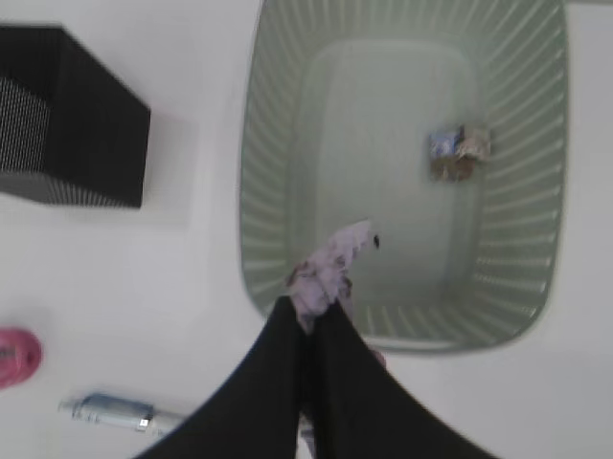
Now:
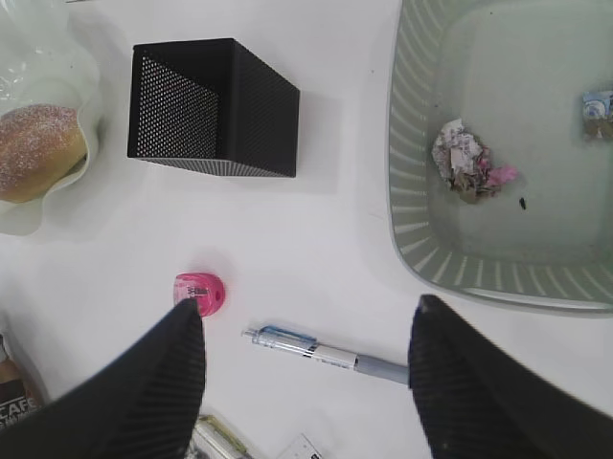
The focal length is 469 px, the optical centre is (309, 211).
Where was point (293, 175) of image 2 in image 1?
[138, 205]
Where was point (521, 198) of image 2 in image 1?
[375, 235]
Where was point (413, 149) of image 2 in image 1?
[271, 179]
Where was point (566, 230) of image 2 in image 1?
[418, 267]
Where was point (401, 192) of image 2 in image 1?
[257, 224]
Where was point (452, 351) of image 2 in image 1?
on the gripper
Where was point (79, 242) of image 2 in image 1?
out of view
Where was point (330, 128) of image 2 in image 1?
[183, 154]
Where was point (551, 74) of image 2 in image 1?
[402, 115]
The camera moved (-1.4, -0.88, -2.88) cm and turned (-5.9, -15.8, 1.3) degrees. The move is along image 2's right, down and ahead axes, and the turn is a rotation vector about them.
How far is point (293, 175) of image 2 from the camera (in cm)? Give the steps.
Match in image 1: (138, 205)
Lens distortion: small
Corrected for the turn = (138, 205) rotated by (5.9, 15.8, -1.3) degrees = (273, 160)
Parallax in x = 273 - 293 = -20 px
Pixels from centre = 273 - 309 = -36 px
Depth = (focal length · move right - pixels from centre · move ahead) / parallax = (469 · (-1.4) - (-36) · (-2.88)) / (-20) = (-656.6 - 103.68) / (-20) = -760.28 / (-20) = 38.0 cm
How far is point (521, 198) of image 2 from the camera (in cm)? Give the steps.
Match in image 1: (375, 235)
Lens distortion: small
Corrected for the turn = (375, 235) rotated by (5.9, 15.8, -1.3) degrees = (516, 183)
Parallax in y = 183 - 198 = -15 px
Pixels from centre = 183 - 211 = -28 px
Depth = (focal length · move down - pixels from centre · move ahead) / parallax = (469 · (-0.88) - (-28) · (-2.88)) / (-15) = (-412.72 - 80.64) / (-15) = -493.36 / (-15) = 32.9 cm
